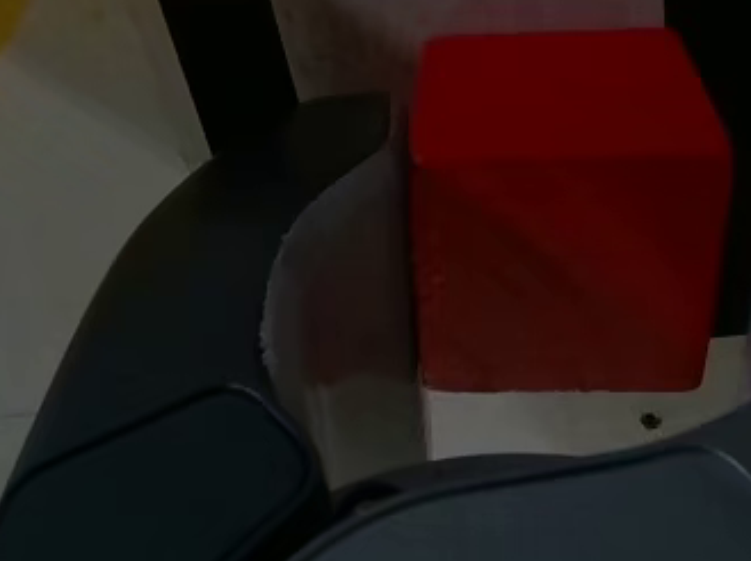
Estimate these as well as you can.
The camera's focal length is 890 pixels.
Along its longest axis, how long is the red cube?
1) 1.4 centimeters
2) 5.4 centimeters
3) 2.8 centimeters
-> 2
Jaw opening for the red cube?
1) 3.8 centimeters
2) 2.4 centimeters
-> 1
